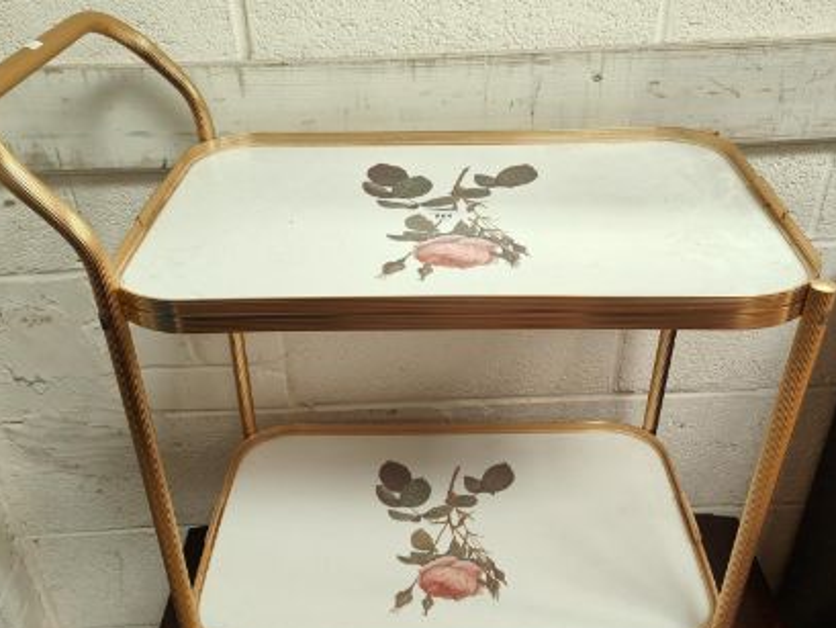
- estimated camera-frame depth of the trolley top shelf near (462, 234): 119.0 cm
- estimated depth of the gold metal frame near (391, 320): 108.4 cm
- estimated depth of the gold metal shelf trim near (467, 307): 107.7 cm
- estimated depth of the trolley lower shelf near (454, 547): 138.6 cm
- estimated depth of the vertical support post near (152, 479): 118.4 cm
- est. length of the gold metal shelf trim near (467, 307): 58.2 cm
